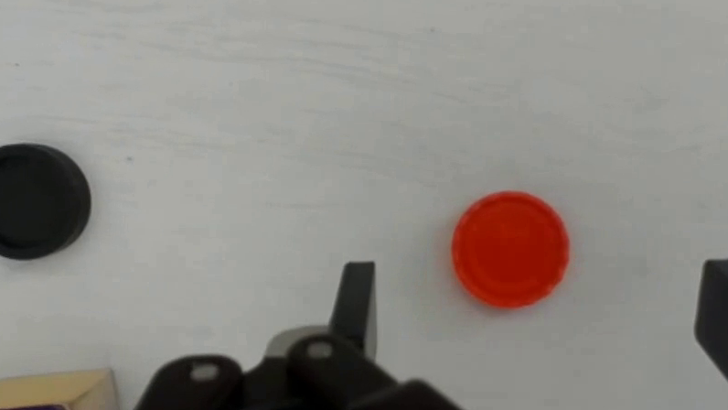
pixel (262, 145) z distance from camera	189 millimeters
the black disc near (26, 201) z distance from camera	191 millimeters
pixel (391, 60) z distance from camera	184 millimeters
pixel (7, 322) z distance from camera	199 millimeters
pixel (324, 212) z distance from camera	189 millimeters
pixel (484, 68) z distance from camera	182 millimeters
pixel (697, 28) camera distance	177 millimeters
pixel (251, 335) z-depth	193 millimeters
